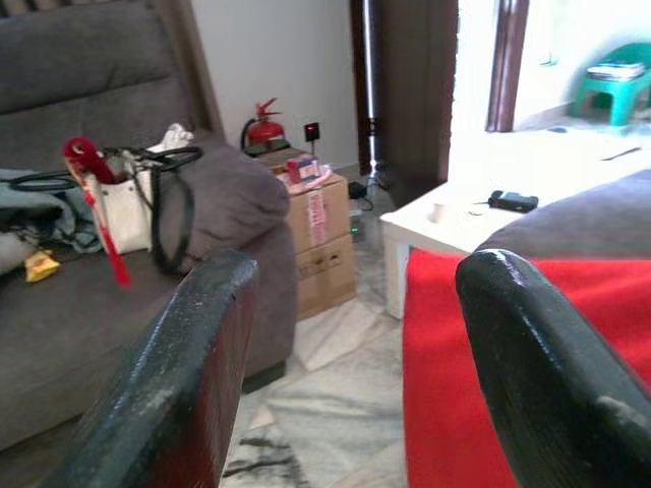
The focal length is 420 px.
- Tell me which of the spot at pixel 450,203 and the spot at pixel 156,197 is more distant from the lens.
- Probably the spot at pixel 450,203.
- Tell me how far into the scene the spot at pixel 303,377 sits, measured from the camera. Roughly is fine.
- Somewhere near 108 centimetres.
- Tell me the distance from the camera to the spot at pixel 309,244. Roughly is fine.
- The spot at pixel 309,244 sits about 116 centimetres away.
- How much depth separates the spot at pixel 69,145 from the spot at pixel 358,365? Roughly is fine.
- 46 centimetres, approximately.
- distance from camera to the spot at pixel 165,224? Roughly is fine.
- Roughly 82 centimetres.
- how far apart the spot at pixel 450,203 and the spot at pixel 358,365
Roughly is fine.
- My estimate is 49 centimetres.
- How far is the spot at pixel 309,244 to the spot at pixel 303,377? Roughly is fine.
- Close to 36 centimetres.
